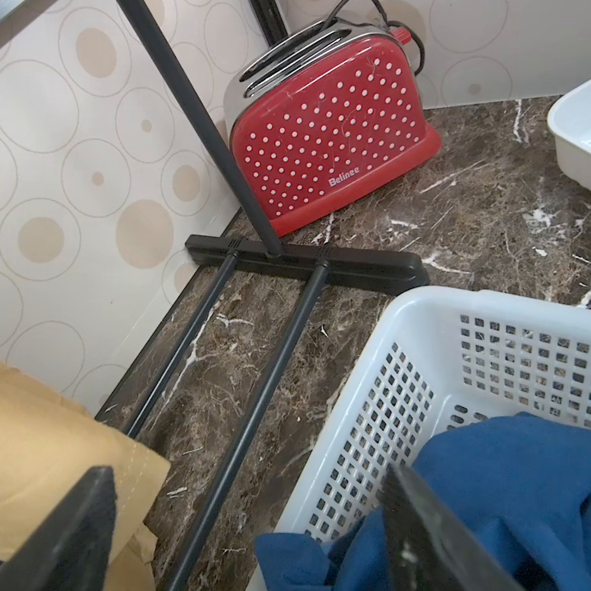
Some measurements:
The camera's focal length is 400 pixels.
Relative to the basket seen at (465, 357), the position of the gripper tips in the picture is lower.
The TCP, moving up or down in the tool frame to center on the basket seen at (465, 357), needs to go 13.2 cm down.
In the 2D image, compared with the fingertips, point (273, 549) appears lower.
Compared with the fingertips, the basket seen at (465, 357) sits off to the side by 18.1 cm to the right.
